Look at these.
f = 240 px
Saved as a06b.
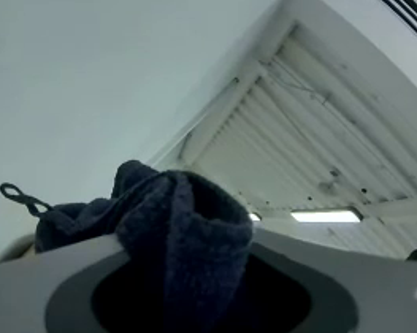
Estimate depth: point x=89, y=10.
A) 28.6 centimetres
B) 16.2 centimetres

A) 28.6 centimetres

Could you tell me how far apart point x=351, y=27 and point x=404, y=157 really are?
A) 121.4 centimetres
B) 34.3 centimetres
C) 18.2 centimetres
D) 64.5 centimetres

A) 121.4 centimetres

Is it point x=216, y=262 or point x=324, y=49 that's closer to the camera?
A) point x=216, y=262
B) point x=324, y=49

A) point x=216, y=262

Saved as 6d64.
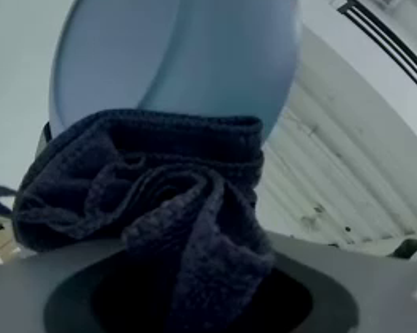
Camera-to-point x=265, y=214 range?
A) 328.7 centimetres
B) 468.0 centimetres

A) 328.7 centimetres

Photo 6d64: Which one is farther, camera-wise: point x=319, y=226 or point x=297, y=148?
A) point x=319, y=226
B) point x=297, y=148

A) point x=319, y=226

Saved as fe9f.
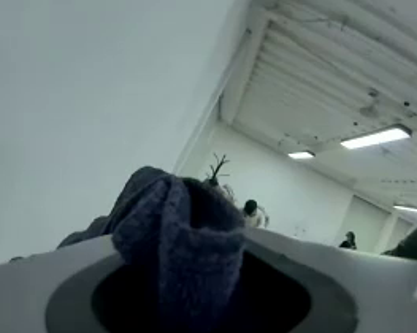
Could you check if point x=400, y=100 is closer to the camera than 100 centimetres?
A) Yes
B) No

B) No

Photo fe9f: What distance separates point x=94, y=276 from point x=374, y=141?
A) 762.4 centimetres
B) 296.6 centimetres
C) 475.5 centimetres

B) 296.6 centimetres

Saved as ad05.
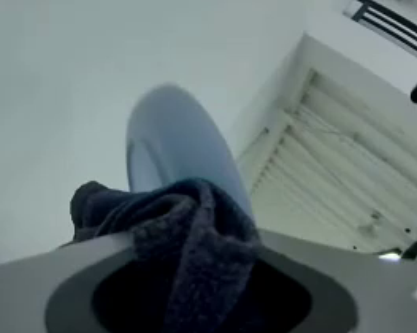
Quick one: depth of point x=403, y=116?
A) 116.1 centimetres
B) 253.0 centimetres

A) 116.1 centimetres

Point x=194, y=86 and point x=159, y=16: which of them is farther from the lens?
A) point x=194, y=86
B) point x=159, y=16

A) point x=194, y=86

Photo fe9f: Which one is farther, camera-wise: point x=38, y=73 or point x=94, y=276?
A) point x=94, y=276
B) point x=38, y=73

B) point x=38, y=73

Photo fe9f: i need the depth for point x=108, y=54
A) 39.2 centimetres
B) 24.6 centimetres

A) 39.2 centimetres

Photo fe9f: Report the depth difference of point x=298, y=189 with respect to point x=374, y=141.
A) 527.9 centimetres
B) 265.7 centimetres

B) 265.7 centimetres

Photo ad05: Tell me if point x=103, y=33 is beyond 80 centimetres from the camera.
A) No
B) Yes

A) No

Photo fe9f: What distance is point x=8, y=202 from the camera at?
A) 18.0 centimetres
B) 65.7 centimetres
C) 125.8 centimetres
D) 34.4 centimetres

D) 34.4 centimetres

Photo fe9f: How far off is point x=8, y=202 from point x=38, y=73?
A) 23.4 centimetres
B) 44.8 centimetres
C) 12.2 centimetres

A) 23.4 centimetres

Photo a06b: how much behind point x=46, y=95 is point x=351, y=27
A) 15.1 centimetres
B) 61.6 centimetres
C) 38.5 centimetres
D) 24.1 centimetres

B) 61.6 centimetres

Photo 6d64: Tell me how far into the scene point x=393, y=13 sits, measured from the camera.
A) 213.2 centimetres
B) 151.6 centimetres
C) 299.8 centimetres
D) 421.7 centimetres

A) 213.2 centimetres

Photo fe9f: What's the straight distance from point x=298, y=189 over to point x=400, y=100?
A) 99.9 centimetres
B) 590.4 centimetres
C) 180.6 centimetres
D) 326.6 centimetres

D) 326.6 centimetres

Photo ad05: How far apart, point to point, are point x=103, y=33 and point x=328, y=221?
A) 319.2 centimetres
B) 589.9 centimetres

A) 319.2 centimetres

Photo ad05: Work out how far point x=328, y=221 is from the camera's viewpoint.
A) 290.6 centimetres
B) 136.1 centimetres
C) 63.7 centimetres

A) 290.6 centimetres

